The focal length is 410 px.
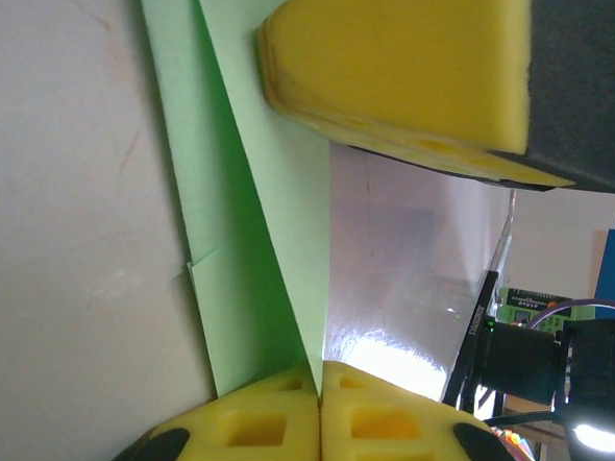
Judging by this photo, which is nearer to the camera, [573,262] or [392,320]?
[392,320]

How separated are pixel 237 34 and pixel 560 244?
671 millimetres

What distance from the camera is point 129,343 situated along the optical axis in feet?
0.199

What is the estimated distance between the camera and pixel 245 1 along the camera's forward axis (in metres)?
0.066

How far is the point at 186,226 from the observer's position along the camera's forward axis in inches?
2.58

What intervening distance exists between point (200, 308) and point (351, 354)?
3.07 inches

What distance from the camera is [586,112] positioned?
0.062 meters

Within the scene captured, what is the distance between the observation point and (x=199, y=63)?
6.1cm

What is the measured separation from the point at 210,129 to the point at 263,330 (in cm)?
4.0

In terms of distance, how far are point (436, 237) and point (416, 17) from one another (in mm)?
170

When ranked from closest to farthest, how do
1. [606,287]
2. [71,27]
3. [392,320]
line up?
[71,27] → [392,320] → [606,287]

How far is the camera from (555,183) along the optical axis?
7.3 centimetres

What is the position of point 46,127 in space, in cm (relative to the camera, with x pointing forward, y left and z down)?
(4.7, 3.0, -1.2)

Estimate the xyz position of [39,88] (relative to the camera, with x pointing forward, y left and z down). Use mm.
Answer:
(46, 30, -16)

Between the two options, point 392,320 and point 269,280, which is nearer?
point 269,280

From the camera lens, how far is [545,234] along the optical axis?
0.611m

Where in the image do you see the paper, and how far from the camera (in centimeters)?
[251,242], 7.5 centimeters

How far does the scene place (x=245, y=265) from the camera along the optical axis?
7.5 cm
